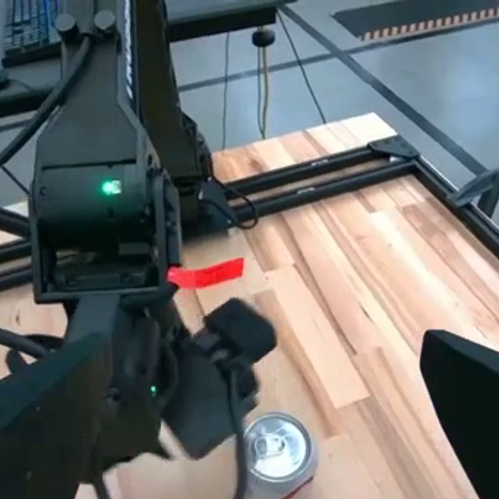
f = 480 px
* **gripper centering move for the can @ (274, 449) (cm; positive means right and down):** (2.4, 19.4)
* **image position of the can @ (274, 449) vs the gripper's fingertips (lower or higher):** lower
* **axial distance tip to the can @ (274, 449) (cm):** 18.5
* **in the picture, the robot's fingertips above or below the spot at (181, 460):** above
